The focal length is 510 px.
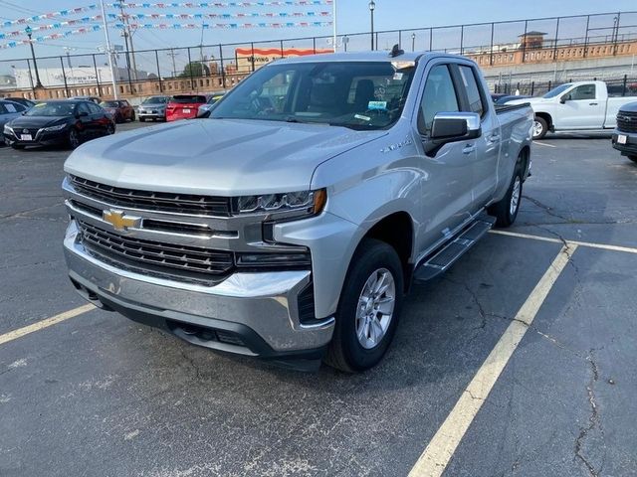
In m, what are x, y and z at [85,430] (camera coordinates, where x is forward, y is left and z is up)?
(2.79, 1.27, -1.05)

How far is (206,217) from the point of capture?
8.13 ft

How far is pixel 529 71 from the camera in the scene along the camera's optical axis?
39594mm

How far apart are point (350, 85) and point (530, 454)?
2.72 metres

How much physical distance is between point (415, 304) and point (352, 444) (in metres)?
1.88

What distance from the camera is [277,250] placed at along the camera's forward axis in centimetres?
250

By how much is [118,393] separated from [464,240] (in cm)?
306

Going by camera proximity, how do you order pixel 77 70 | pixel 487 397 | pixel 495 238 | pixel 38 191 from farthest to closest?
1. pixel 77 70
2. pixel 38 191
3. pixel 495 238
4. pixel 487 397

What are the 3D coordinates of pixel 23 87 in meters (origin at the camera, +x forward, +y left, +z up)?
(44.84, 25.84, 13.20)

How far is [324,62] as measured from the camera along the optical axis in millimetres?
4246

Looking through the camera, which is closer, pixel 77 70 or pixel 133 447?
pixel 133 447

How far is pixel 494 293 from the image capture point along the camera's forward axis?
458 centimetres

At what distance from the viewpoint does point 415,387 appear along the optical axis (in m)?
3.15

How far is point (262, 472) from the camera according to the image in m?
2.49

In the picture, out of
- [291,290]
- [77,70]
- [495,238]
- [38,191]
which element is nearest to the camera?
[291,290]

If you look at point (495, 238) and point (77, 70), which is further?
point (77, 70)

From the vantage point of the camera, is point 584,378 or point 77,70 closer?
point 584,378

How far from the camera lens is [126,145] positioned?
9.90 feet

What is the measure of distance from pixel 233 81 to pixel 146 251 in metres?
42.2

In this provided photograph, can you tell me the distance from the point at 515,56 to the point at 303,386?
139 ft

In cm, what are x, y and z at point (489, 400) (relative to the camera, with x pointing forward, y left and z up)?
(302, -101, -96)

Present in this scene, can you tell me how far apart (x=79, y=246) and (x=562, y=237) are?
543 cm

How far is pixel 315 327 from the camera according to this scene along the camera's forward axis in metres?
2.64
